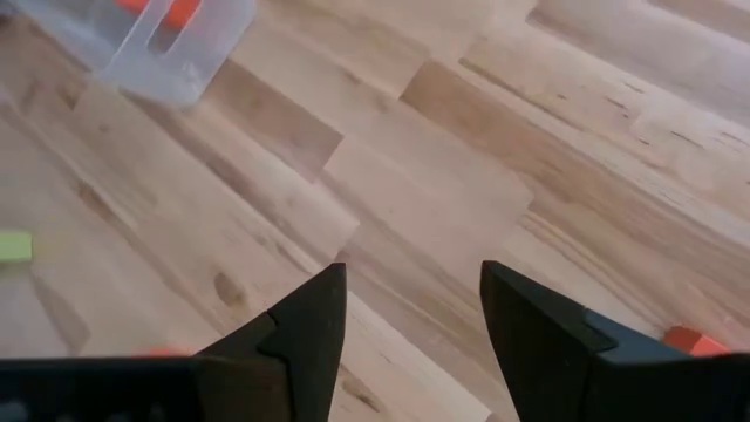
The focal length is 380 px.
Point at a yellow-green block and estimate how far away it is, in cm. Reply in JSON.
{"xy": [16, 250], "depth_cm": 35.9}
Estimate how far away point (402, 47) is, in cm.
28.5
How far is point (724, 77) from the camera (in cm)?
22.4
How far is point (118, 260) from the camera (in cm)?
33.9
